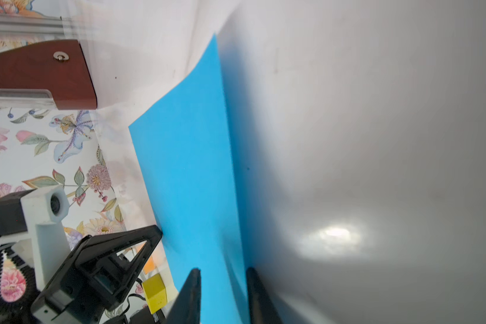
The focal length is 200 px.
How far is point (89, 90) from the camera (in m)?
0.367
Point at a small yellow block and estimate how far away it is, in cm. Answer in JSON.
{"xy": [154, 288], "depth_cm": 32.1}
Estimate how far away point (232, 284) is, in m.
0.113
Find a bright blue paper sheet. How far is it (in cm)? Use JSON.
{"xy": [180, 133], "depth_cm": 11.1}
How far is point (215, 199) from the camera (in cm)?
10.2
